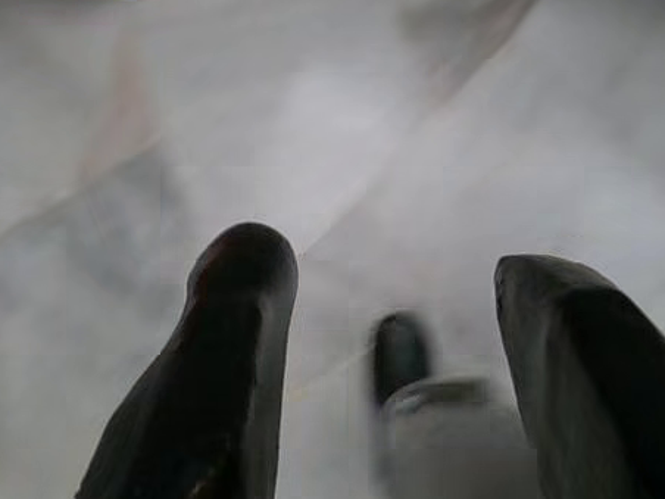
real distance the point at (573, 225) to the point at (186, 224) (m) ... 0.42
depth margin the point at (393, 217) over the point at (221, 390) (m) ... 0.58
the point at (428, 53) distance from viewpoint (m) ... 0.65
